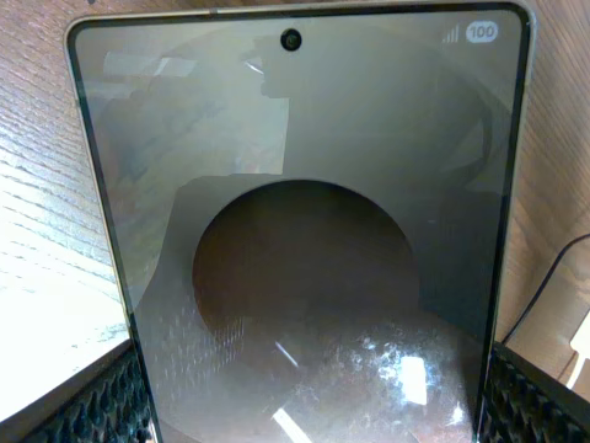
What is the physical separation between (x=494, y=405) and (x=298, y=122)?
7.2 cm

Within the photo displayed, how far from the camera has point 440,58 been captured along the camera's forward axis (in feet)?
0.200

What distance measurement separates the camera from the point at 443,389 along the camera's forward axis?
82 mm

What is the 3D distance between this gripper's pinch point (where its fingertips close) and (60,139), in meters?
0.178

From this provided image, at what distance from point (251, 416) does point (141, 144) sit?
62mm

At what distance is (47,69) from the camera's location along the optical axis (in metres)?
0.192

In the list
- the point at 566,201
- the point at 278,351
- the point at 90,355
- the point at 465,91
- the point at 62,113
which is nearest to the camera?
the point at 465,91

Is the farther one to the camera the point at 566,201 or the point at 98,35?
the point at 566,201

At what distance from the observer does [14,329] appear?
223mm

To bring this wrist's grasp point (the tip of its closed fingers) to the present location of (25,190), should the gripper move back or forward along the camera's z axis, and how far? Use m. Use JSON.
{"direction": "forward", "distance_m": 0.109}

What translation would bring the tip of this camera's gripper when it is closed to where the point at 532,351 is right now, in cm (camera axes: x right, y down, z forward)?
(29.6, 13.1, 38.8)

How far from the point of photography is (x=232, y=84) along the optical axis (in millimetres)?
65

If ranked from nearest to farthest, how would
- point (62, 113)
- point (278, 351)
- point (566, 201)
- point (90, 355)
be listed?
point (278, 351), point (62, 113), point (90, 355), point (566, 201)

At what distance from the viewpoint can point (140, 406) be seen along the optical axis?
0.086 m

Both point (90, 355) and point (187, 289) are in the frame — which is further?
point (90, 355)

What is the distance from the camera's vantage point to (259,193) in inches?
2.83

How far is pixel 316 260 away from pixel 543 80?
0.358 meters

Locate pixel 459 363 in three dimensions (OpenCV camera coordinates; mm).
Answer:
(34, 29, 80)

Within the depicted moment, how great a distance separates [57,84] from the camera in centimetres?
19.5

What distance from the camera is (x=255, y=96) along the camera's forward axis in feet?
0.216

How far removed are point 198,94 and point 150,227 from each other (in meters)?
0.027

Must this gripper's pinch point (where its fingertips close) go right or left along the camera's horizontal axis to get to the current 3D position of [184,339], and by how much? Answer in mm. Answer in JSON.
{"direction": "left", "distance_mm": 28}

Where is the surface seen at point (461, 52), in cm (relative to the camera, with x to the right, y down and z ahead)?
(2.6, -2.6, 6.0)

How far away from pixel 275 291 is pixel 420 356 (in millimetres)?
33

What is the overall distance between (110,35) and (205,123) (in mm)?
20

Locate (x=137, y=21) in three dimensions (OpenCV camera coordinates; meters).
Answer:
(-0.025, -0.032, 0.064)

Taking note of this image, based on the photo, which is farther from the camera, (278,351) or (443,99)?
(278,351)
